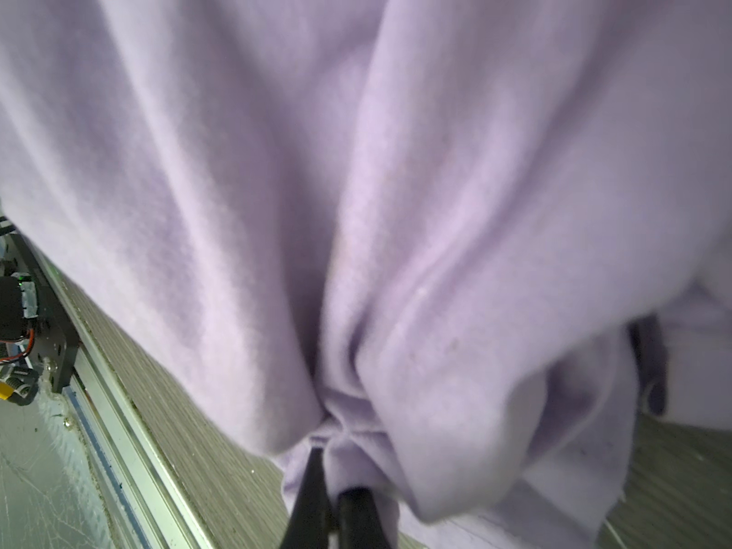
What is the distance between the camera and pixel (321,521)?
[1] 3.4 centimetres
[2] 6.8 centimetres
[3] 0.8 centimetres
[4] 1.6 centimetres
2
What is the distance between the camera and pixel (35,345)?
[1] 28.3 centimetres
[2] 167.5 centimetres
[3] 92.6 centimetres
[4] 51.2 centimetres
1
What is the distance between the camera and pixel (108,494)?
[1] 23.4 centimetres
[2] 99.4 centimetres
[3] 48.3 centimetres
1
